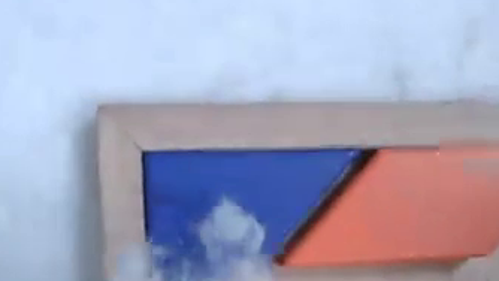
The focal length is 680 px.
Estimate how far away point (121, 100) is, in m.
0.142
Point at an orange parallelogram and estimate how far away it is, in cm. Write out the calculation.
Position in the image: (426, 205)
Edge pixels: (426, 148), (430, 264)
Span in the image = √((430 − 426)² + (264 − 148)²) = 116 px
Physical span ≈ 2.5 cm
Distance from the camera = focal length × physical span / span in the image = 680 × 2.5 / 116 = 14.7 cm
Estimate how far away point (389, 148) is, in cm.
14.5
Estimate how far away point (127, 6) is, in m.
0.142
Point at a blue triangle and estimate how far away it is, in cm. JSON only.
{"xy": [239, 177], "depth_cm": 14.0}
